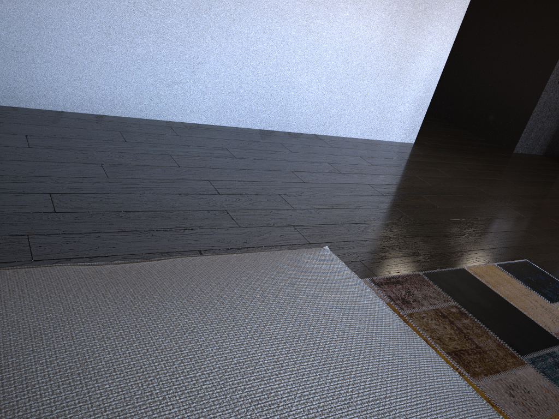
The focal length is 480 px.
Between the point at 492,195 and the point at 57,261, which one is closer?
the point at 57,261

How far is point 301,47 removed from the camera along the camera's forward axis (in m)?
3.23

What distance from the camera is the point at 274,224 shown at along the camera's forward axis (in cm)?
212

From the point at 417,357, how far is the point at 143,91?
242 centimetres

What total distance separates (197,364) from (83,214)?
125 centimetres

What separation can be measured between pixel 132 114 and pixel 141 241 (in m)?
1.42

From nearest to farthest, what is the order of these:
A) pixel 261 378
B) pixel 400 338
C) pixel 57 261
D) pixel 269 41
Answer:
pixel 261 378 → pixel 400 338 → pixel 57 261 → pixel 269 41

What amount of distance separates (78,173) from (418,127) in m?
3.00

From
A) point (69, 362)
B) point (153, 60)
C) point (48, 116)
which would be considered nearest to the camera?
point (69, 362)

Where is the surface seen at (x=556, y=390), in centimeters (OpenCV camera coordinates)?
(89, 57, 156)

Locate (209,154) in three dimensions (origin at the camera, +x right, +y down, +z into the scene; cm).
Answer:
(-39, -32, 268)

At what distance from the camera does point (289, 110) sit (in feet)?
11.3

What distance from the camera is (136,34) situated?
2.69 m

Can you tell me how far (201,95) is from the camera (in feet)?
10.0

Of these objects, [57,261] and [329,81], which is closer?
[57,261]

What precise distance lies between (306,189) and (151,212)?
0.94 metres

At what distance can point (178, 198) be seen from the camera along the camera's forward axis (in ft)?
6.91

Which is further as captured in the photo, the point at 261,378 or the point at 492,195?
the point at 492,195

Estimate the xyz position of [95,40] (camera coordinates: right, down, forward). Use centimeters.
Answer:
(-99, -93, 260)

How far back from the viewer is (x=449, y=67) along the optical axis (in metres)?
5.71

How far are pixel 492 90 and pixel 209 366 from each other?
537 cm

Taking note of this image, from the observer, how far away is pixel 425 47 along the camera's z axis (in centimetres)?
377

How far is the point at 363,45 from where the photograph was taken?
11.4ft
